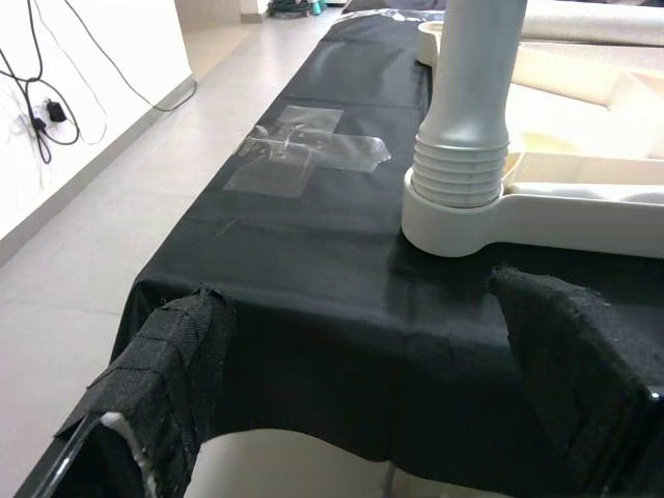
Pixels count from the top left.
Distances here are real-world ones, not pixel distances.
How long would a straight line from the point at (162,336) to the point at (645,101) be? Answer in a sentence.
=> The 3D distance between the point at (162,336) and the point at (645,101) comes to 15.7 inches.
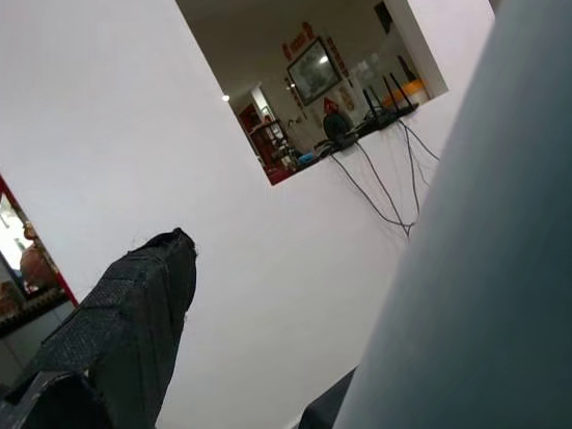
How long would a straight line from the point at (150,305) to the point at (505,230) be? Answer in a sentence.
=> The 3D distance between the point at (150,305) and the point at (505,230) comes to 2.7 inches.
